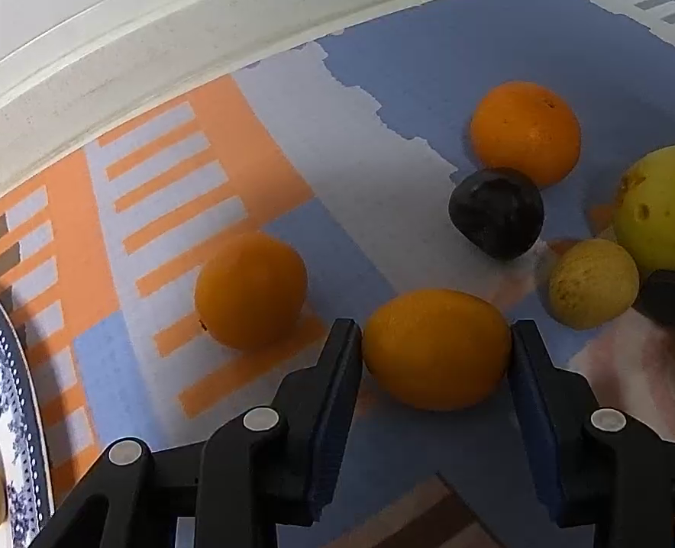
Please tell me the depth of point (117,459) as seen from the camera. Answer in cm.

7.5 cm

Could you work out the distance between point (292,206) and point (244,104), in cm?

7.3 cm

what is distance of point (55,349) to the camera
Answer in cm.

15.5 cm

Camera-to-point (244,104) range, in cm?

21.4 cm

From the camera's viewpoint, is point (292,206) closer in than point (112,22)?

Yes

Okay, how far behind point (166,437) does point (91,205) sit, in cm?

6.1 cm

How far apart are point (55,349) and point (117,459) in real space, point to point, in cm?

10.5 cm

